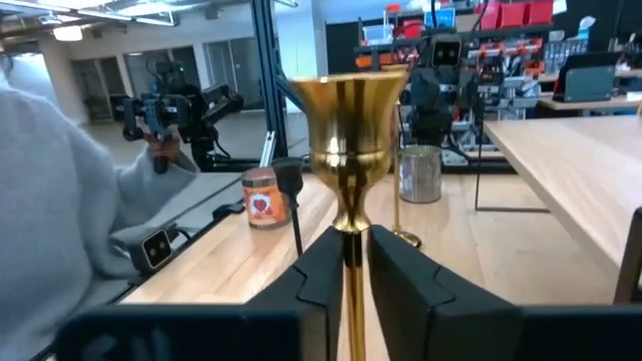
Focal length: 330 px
### From where this photo was taken, how far away is the surface at x=413, y=152?
604 mm

### Tell me if the top cup located at x=347, y=114 is farther away than the surface at x=229, y=173. (yes/no)
no

### Between the surface at x=364, y=17 and the surface at x=331, y=94, which is at greater depth?
the surface at x=364, y=17

### Is the surface at x=294, y=40 less than 10000 mm out from the lens? (yes/no)
yes

### Is the surface at x=562, y=213 at less than 500 mm from the camera? (yes/no)
yes

